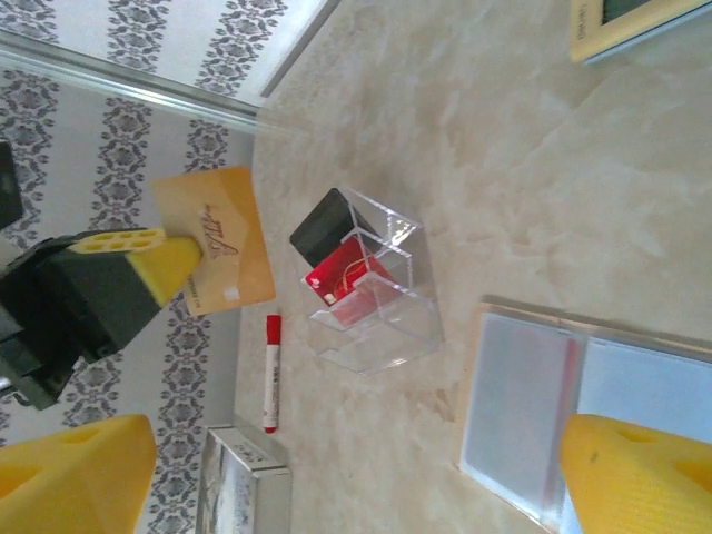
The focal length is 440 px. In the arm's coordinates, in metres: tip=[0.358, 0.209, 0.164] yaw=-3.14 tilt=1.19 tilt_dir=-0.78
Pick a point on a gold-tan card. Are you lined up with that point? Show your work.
Gold-tan card: at (208, 206)
Where the gripper would land if lowered vertically: (693, 415)
Error right in the picture ≈ -0.157 m
Error up in the picture ≈ 0.112 m
Picture right, in the arm's axes = (cos(yaw), sin(yaw)) = (cos(-3.14), sin(-3.14)) = (-1.000, -0.002)
Picture up, in the arm's axes = (-sin(yaw), cos(yaw)) = (0.002, -1.000)
Move = error right × picture right + error up × picture up = -0.157 × (-1.000, -0.002) + 0.112 × (0.002, -1.000) = (0.157, -0.112) m
New position = tip + move = (0.358, 0.209) + (0.157, -0.112) = (0.515, 0.097) m
Length of the move = √(0.157² + (-0.112)²) = 0.193 m
Lined up (within 0.02 m)? 0.193 ≥ 0.02, so no
